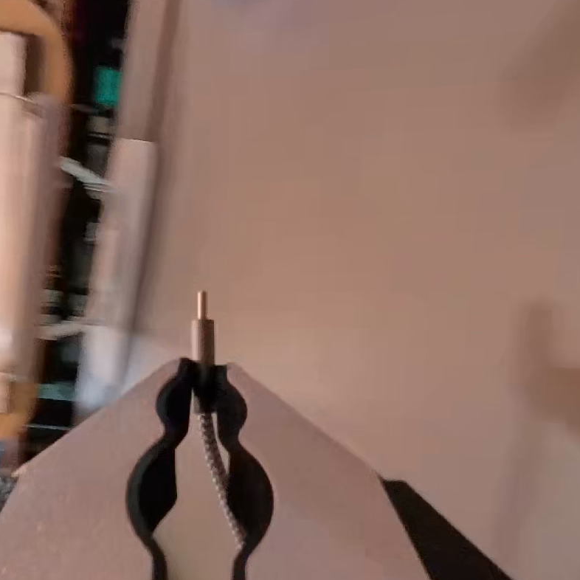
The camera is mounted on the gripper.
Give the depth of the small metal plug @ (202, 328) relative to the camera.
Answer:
Close to 15.1 centimeters.
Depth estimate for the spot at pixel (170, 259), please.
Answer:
Close to 45.3 centimeters.
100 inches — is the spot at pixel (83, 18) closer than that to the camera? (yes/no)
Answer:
Yes.
